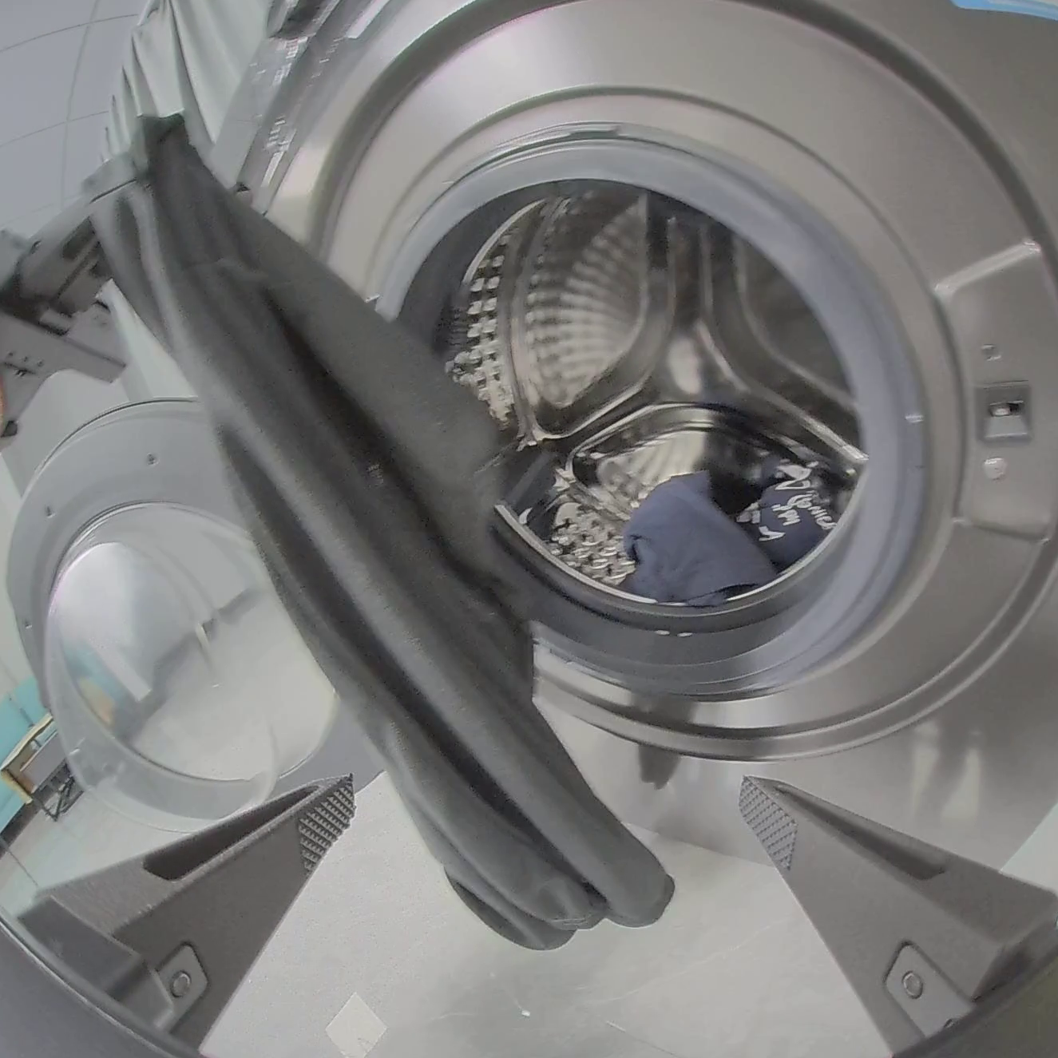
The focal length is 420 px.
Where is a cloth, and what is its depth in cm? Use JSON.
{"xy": [693, 558], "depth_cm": 31.0}
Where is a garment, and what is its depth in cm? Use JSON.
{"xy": [794, 511], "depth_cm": 39.8}
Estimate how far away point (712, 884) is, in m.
0.384
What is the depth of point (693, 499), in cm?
34.7
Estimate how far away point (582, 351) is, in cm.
47.4
